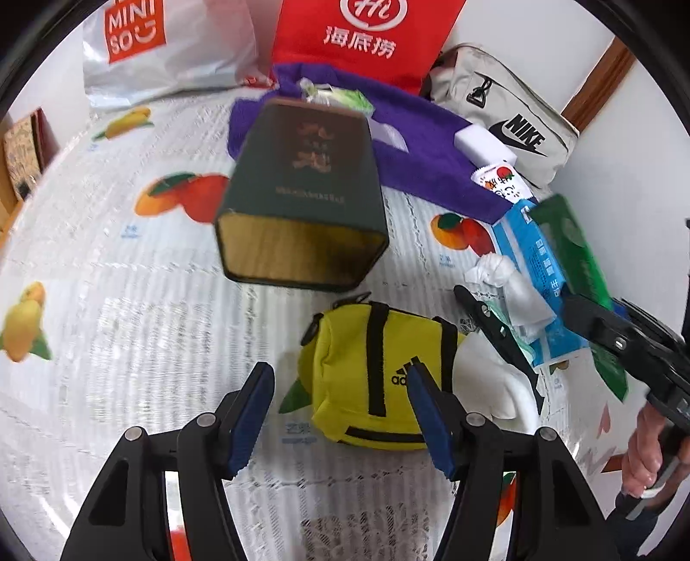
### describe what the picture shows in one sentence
A wrist-camera view of black gripper jaws around a yellow Adidas pouch on a cluttered table with a dark green box, bags and wrappers, while a hand holds another tool gripping a green item at the right.

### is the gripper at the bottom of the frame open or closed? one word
open

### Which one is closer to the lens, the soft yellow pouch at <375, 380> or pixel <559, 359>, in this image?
The soft yellow pouch at <375, 380>.

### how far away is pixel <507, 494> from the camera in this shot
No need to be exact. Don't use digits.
Thirteen centimetres.

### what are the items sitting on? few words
table with a fruit-print cloth

